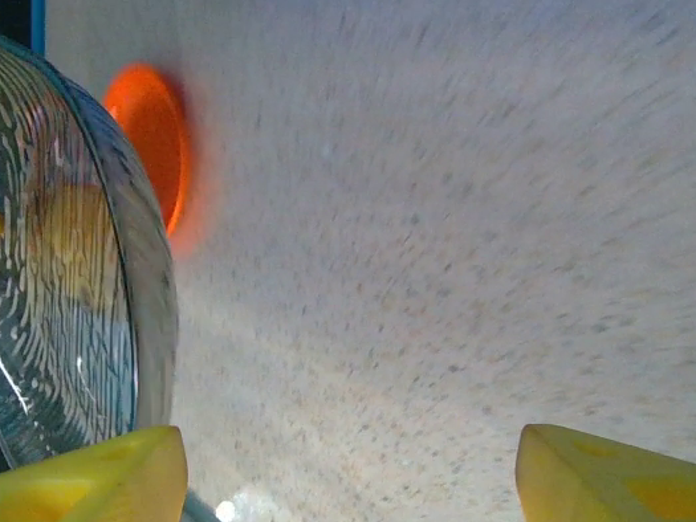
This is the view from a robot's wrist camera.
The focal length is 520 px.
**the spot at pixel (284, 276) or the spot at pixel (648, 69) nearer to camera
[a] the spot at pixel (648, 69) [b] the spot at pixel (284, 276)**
a

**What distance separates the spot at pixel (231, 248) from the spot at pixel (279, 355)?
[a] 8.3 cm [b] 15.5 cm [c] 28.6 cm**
a

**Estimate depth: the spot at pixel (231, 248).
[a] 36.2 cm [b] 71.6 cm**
a

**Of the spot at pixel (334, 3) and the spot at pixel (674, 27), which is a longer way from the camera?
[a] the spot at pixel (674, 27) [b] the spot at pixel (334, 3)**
b

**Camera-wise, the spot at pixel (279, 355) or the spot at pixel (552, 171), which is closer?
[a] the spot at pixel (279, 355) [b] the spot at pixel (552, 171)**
b

